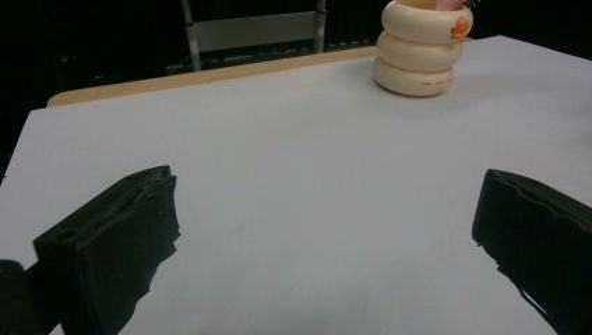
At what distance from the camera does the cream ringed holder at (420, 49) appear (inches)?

I'd estimate 13.6 inches.

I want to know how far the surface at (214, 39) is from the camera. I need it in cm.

Maybe 165.7 centimeters.

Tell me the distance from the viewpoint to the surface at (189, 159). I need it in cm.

That's 27.5 centimeters.

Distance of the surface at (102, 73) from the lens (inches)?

It's roughly 63.4 inches from the lens.

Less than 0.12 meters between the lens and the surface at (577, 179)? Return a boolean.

False

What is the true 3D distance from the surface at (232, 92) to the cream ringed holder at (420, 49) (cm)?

Estimated: 23.1 centimeters.

